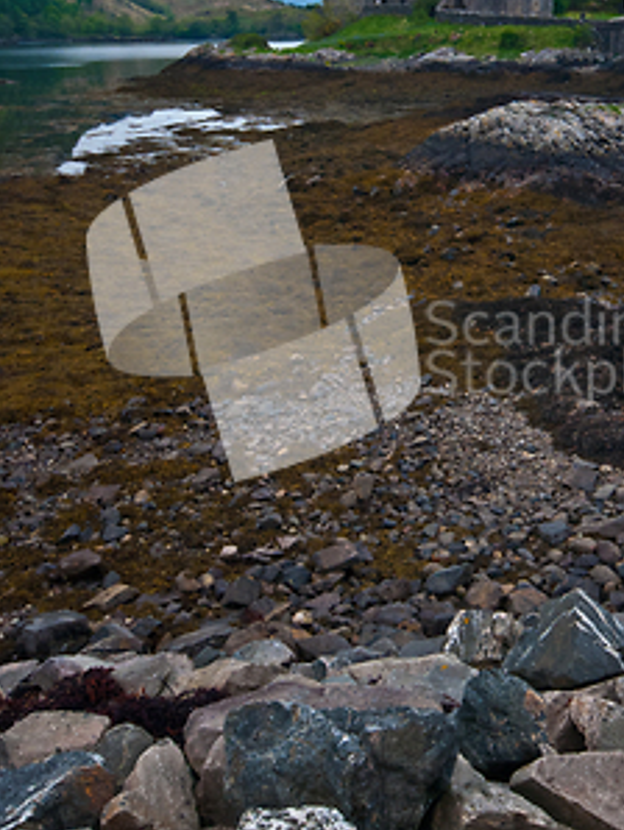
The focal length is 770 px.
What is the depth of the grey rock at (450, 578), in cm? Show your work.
Edge pixels: (425, 587), (470, 572)
True size ≈ 41.3 cm
Size in pixels = sqrt((470 - 425)^2 + (587 - 572)^2) = 47 px
Depth = focal length * true size / size in pixels = 770 * 41.3 / 47 = 676.6 cm
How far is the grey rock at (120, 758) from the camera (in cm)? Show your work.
Edge pixels: (151, 735), (116, 782)
True size ≈ 28.4 cm
Size in pixels = sqrt((151 - 116)^2 + (782 - 735)^2) = 59 px
Depth = focal length * true size / size in pixels = 770 * 28.4 / 59 = 370.6 cm
